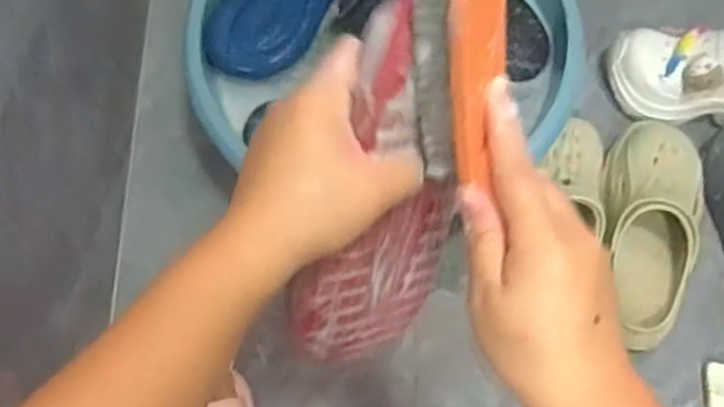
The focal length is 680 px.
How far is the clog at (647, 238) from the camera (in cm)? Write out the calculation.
Endpoints: (652, 121), (652, 349)
Physical span ~ 28.3 cm
Apparent span = 349 - 121 = 228 px
Distance = focal length * physical span / apparent span = 680 * 28.3 / 228 = 84.4 cm
